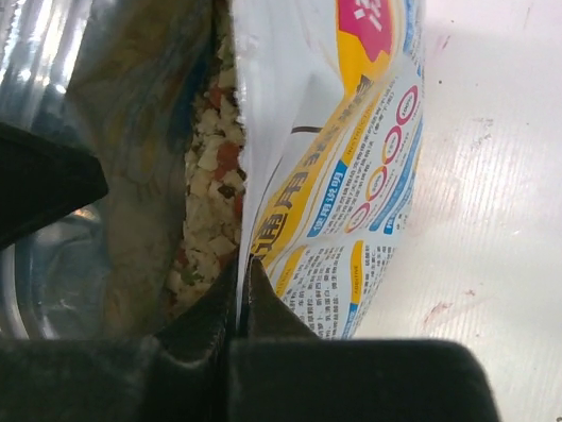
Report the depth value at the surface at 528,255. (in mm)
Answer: 356
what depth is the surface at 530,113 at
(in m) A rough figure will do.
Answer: 0.35
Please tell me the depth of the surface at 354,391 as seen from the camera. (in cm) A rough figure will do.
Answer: 3
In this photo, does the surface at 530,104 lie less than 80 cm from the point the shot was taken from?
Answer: yep
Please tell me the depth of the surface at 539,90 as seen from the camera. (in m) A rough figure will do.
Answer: 0.35
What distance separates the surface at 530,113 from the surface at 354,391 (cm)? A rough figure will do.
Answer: 39
